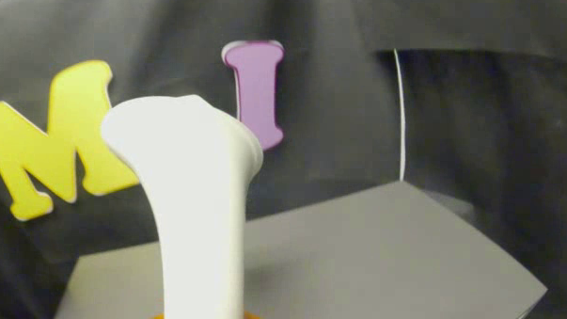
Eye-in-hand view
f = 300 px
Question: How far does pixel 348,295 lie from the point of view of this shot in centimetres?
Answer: Around 26.2 cm

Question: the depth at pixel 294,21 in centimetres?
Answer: Around 64.6 cm

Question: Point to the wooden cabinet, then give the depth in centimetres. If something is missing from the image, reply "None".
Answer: None

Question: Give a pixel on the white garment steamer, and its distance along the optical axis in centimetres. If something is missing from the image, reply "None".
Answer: 199,248, 11.1 cm

